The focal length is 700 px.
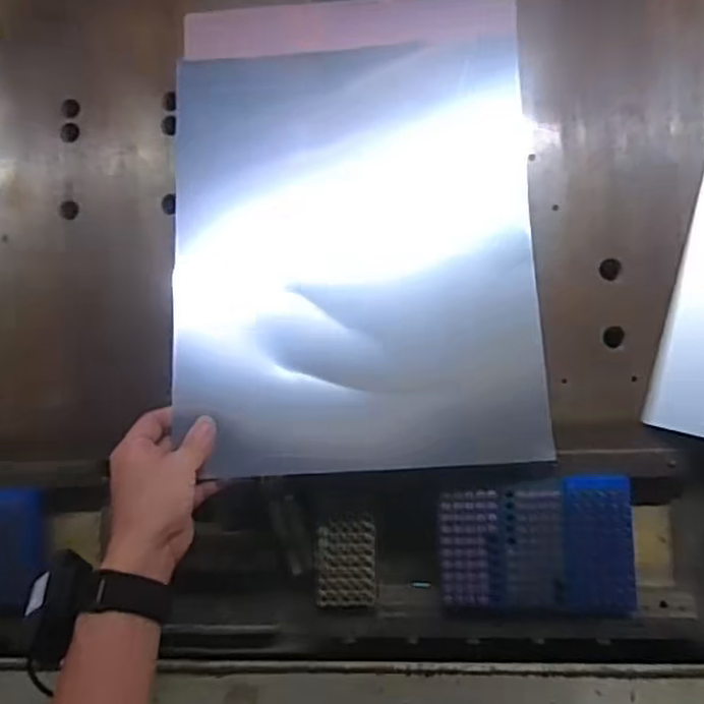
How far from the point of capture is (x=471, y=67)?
67.0 centimetres

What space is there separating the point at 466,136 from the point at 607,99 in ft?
0.447

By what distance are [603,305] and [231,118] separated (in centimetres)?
38.8

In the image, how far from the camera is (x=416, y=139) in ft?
2.204

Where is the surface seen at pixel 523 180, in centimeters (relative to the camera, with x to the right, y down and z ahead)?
(15.9, -15.9, 65.0)

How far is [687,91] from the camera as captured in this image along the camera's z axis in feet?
2.128

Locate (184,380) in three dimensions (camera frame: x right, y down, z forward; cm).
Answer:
(-14.3, 2.5, 60.0)

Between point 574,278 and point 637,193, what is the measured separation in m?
0.097

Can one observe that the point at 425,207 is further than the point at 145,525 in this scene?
Yes

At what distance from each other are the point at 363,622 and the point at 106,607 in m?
0.254

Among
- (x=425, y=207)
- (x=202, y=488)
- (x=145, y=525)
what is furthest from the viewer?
(x=425, y=207)

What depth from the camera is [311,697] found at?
59.1 centimetres

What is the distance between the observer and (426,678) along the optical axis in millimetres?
574

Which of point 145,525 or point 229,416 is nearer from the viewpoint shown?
point 145,525

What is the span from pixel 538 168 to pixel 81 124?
456 mm

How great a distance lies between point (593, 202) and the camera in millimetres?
647

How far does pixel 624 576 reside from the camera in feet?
1.945

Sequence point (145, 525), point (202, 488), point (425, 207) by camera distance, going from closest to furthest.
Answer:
1. point (145, 525)
2. point (202, 488)
3. point (425, 207)

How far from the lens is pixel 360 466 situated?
0.596 m

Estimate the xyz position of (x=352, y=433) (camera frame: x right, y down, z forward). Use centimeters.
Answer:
(0.0, 7.0, 59.6)

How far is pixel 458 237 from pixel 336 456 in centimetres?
22.9

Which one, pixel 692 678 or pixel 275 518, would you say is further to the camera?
pixel 275 518

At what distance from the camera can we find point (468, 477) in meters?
0.624
